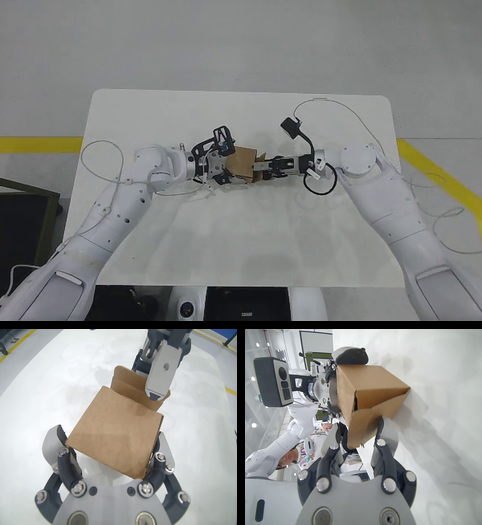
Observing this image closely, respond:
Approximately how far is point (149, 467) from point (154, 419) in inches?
2.06

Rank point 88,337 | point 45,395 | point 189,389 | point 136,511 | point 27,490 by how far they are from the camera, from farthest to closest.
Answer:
point 88,337
point 189,389
point 45,395
point 27,490
point 136,511

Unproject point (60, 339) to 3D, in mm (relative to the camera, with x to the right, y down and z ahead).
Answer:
(-163, -275, 249)

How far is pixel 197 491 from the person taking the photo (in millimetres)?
155

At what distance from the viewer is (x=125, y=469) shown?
80 mm

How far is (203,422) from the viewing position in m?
0.209

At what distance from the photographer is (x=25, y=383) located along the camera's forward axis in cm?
18.9

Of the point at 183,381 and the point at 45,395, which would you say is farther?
the point at 183,381

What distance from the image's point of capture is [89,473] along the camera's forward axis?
0.147 m

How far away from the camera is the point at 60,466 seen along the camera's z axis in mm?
71

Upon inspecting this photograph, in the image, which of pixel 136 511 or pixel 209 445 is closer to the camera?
pixel 136 511

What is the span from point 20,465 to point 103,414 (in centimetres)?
16.9

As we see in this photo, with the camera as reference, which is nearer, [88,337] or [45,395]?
[45,395]

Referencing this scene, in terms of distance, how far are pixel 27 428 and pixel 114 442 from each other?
0.585ft

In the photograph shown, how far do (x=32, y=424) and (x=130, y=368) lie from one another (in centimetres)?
26.2

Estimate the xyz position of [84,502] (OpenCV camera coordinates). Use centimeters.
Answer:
(-1.7, 4.4, 5.0)

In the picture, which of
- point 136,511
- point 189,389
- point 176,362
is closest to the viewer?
point 136,511

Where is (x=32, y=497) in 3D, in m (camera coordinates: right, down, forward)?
(-0.126, 0.108, 0.124)

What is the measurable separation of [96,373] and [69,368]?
0.069 m

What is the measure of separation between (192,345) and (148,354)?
476 mm

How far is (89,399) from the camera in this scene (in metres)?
0.193

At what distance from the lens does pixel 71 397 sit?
189 millimetres

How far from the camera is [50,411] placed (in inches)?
6.88
